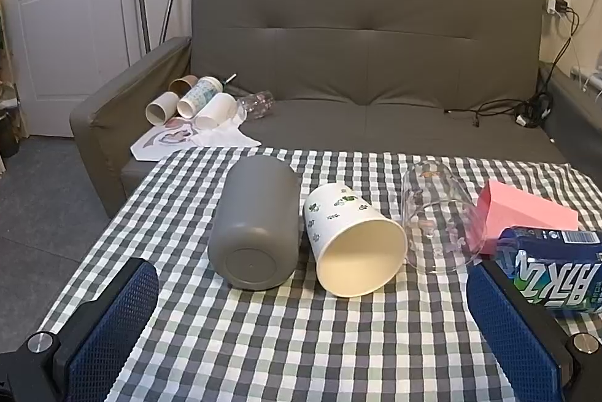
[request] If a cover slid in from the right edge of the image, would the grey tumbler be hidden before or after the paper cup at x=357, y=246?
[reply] after
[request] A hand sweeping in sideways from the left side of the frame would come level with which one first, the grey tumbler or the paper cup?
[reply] the grey tumbler
